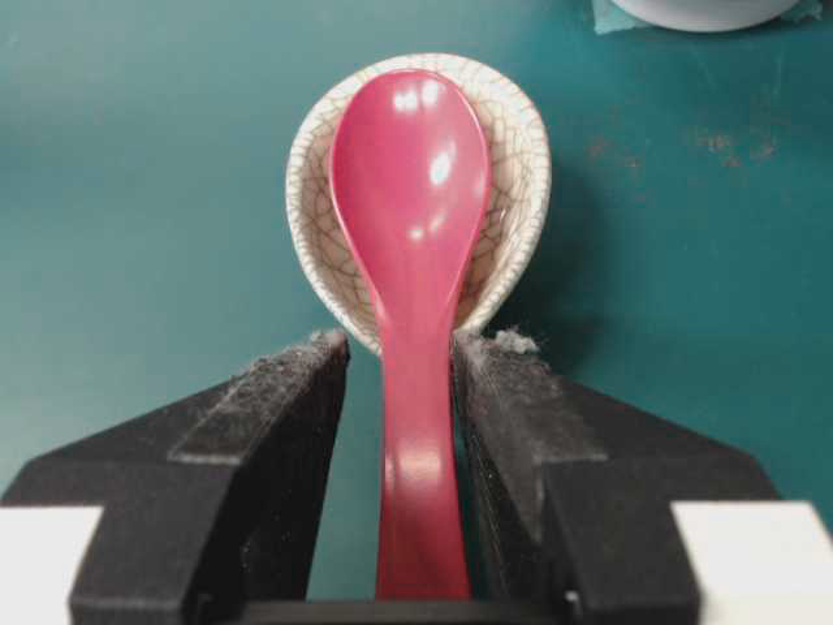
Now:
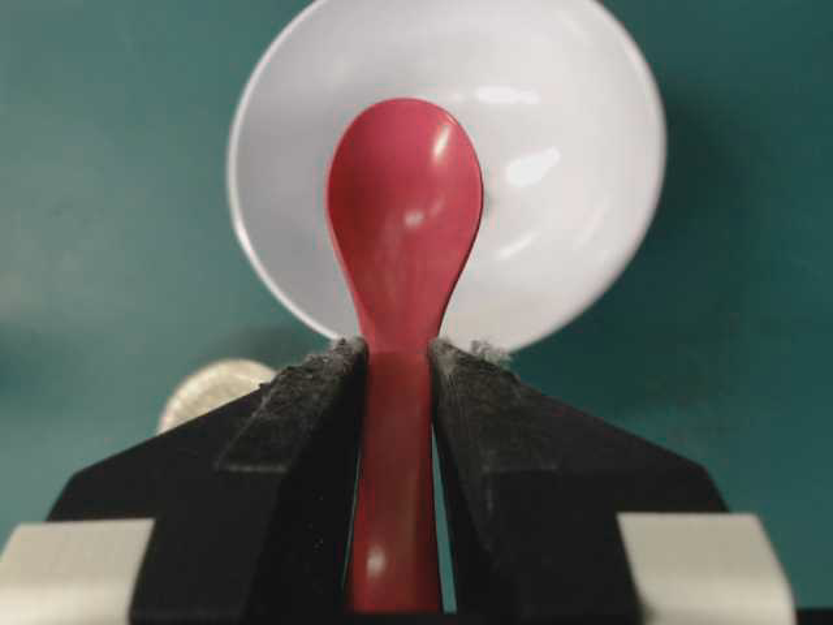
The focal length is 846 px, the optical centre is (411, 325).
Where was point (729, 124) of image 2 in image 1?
out of view
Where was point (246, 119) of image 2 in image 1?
out of view
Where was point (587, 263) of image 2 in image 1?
out of view
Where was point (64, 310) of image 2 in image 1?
[155, 70]
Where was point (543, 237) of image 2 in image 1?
out of view
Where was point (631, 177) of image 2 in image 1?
out of view
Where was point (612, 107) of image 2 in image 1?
out of view
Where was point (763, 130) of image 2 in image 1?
out of view
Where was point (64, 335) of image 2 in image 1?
[150, 94]
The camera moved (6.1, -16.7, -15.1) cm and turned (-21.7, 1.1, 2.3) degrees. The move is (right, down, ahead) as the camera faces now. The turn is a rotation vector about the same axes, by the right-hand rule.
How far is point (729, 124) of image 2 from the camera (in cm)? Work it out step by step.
Same point in image 1: out of view, so can't triangulate
Depth ≈ 35.2 cm
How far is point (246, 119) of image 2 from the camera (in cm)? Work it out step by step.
Same point in image 1: out of view, so can't triangulate
Depth ≈ 30.8 cm
